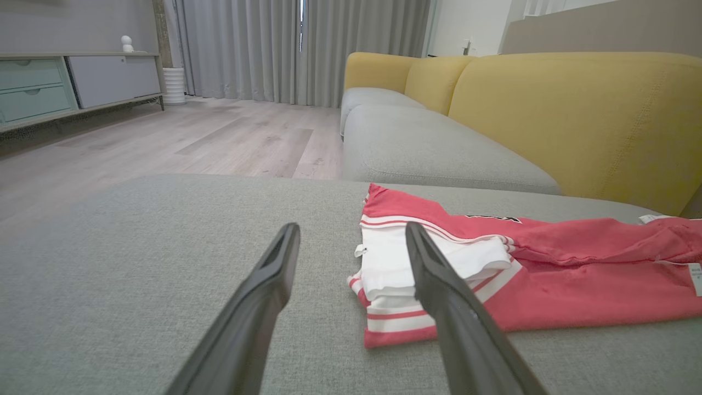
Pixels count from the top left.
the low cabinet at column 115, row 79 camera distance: 1.884m.
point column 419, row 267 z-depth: 0.085m.
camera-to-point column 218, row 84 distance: 3.391m.
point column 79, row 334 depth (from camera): 0.176m.
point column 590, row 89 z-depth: 0.666m.
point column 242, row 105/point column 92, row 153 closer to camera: Point column 92, row 153.
